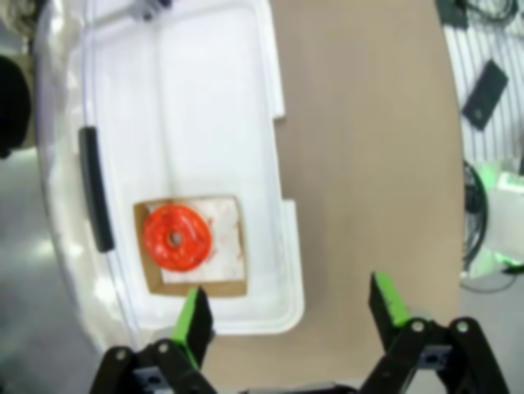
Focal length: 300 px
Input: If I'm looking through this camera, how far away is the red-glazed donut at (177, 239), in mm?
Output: 378 mm
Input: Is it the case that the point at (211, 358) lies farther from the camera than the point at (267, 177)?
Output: yes
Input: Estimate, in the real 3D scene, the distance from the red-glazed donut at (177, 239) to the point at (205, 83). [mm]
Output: 206 mm
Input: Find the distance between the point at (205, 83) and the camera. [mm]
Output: 356 mm
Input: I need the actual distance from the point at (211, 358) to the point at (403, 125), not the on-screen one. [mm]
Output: 450 mm
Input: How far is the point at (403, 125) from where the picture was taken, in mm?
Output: 348 mm
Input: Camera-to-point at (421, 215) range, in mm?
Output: 364 mm
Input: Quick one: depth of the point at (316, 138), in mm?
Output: 362 mm
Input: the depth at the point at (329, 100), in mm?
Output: 352 mm
